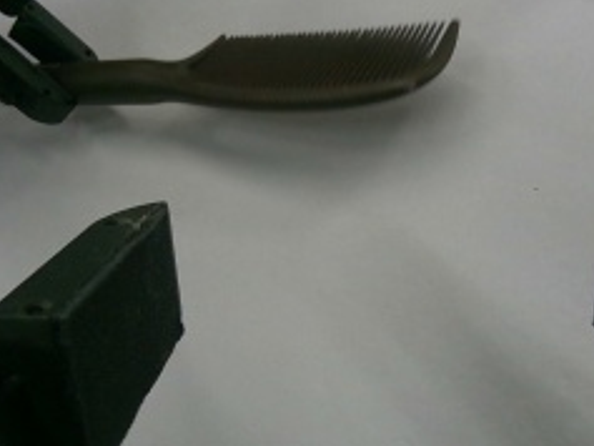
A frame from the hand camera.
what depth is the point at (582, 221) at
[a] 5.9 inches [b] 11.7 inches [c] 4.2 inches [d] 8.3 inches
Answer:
[a] 5.9 inches
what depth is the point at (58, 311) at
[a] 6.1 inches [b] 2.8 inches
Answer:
[b] 2.8 inches
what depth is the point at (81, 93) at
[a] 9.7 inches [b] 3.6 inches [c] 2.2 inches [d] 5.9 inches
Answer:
[a] 9.7 inches
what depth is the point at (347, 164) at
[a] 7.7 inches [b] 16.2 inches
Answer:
[a] 7.7 inches
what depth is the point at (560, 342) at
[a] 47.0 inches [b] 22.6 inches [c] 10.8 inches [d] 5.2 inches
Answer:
[d] 5.2 inches
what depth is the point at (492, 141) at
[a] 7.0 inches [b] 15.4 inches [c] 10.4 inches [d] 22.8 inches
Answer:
[a] 7.0 inches
